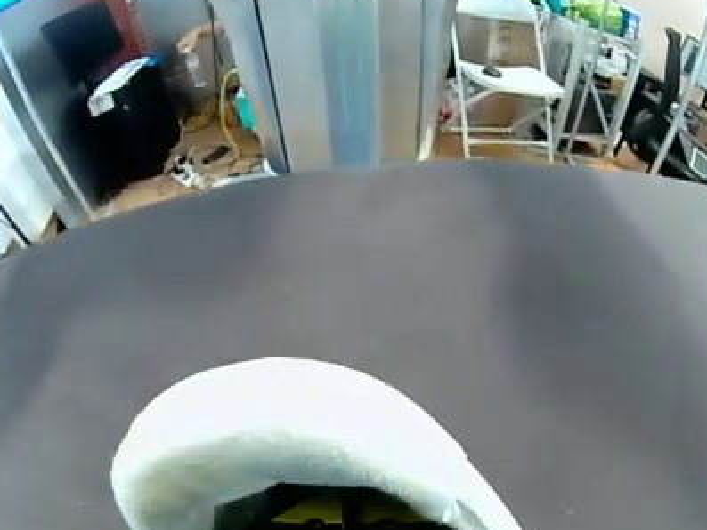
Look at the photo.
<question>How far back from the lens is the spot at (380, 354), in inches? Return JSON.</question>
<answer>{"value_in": 6.7}</answer>
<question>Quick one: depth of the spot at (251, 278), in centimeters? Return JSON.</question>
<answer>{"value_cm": 20.8}</answer>
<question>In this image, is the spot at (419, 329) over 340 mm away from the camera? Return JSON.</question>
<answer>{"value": false}</answer>
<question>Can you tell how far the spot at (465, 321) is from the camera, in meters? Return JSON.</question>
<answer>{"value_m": 0.181}</answer>
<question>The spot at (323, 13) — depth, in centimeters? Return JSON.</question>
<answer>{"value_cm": 40.6}</answer>
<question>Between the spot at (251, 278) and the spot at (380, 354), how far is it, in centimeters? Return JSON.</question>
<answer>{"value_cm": 8.6}</answer>
